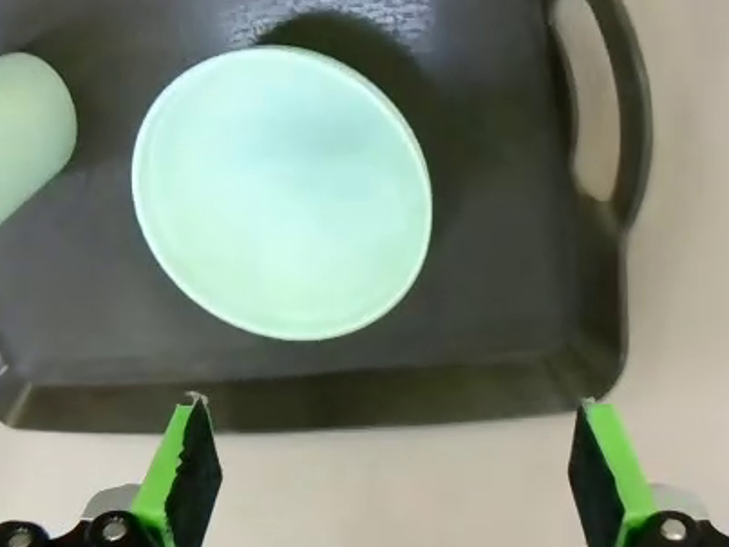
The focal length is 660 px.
### Give me the depth of the spot at x=404, y=500.
39.5 cm

### Give me the depth of the spot at x=20, y=241.
33.5 cm

### Give me the depth of the spot at x=585, y=174.
26.0 cm

